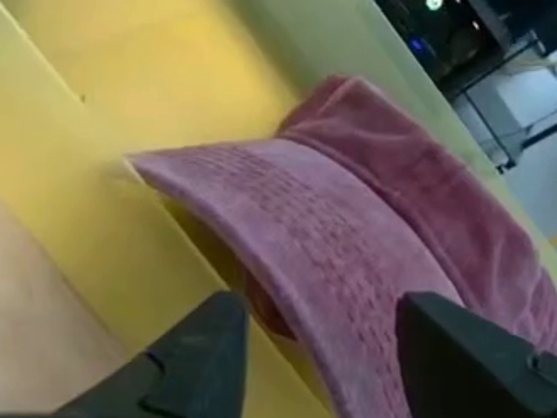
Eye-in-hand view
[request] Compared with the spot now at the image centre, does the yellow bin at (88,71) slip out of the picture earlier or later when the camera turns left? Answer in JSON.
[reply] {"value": "later"}
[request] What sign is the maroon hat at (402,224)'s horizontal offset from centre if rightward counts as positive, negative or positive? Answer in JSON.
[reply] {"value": "positive"}
